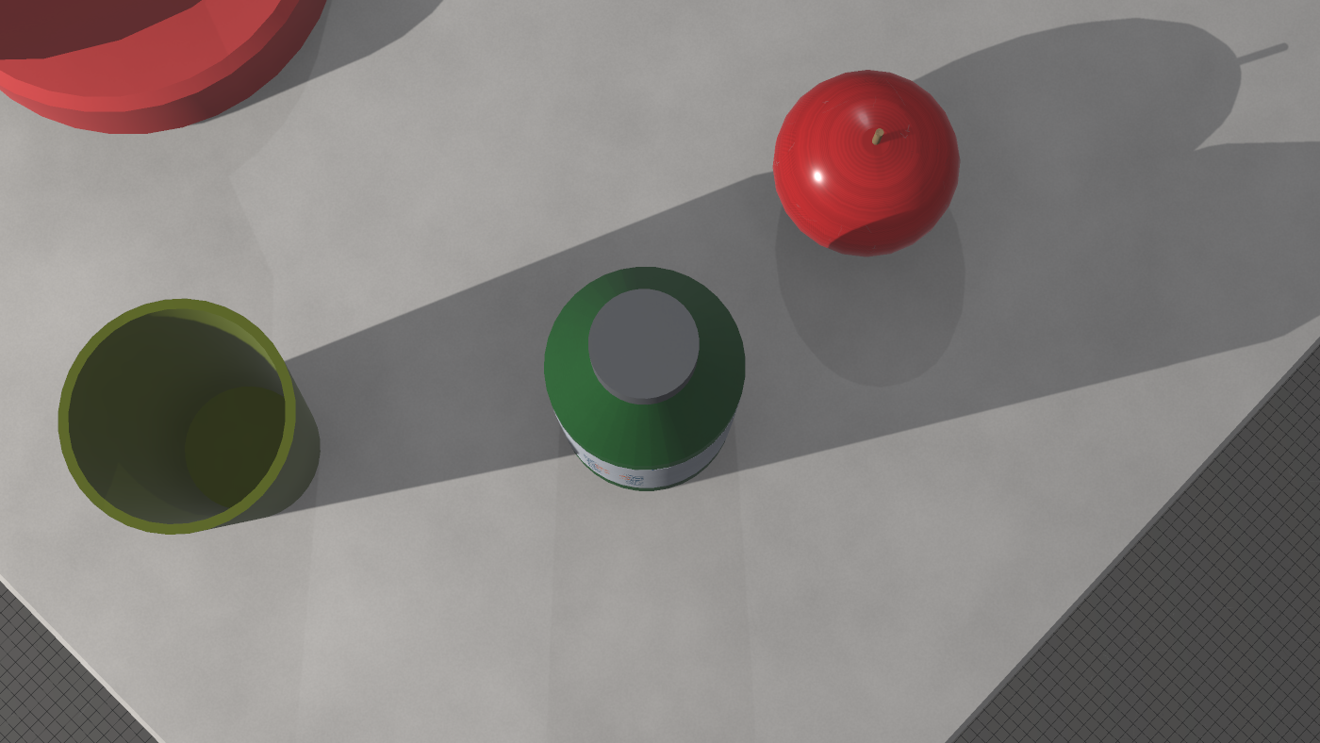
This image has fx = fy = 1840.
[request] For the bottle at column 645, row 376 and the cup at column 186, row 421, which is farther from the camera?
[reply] the cup
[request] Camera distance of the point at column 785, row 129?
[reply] 59.9 cm
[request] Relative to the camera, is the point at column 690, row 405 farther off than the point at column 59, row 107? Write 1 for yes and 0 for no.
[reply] 0
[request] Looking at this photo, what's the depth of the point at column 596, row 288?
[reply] 53.2 cm
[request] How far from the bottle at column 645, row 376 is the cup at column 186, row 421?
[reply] 19.8 cm
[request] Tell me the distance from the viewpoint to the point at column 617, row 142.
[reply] 63.9 cm
